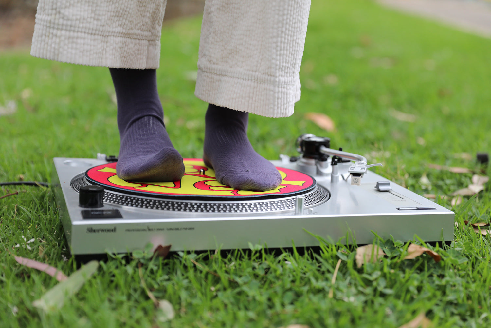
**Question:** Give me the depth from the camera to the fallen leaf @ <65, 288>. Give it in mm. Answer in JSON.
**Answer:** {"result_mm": 697}

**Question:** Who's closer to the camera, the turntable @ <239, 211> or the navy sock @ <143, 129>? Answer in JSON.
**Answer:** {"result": "turntable"}

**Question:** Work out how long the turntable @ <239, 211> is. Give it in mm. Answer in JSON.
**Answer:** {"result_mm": 459}

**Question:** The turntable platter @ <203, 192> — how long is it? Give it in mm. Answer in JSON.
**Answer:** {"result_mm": 308}

